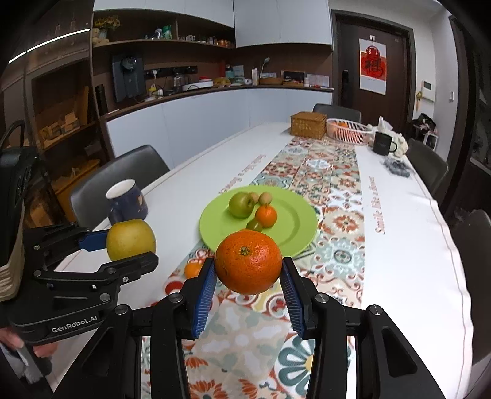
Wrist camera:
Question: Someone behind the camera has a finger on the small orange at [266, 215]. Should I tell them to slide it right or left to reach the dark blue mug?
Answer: left

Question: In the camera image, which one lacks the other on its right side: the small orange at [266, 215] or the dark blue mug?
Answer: the small orange

